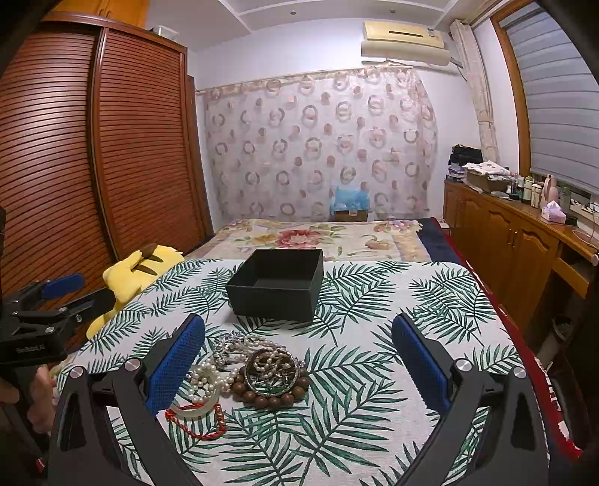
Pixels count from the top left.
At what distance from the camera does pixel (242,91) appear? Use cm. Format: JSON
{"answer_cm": 186.0}
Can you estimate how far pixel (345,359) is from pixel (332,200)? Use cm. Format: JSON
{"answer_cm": 207.0}
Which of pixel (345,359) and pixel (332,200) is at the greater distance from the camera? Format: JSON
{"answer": "pixel (332,200)"}
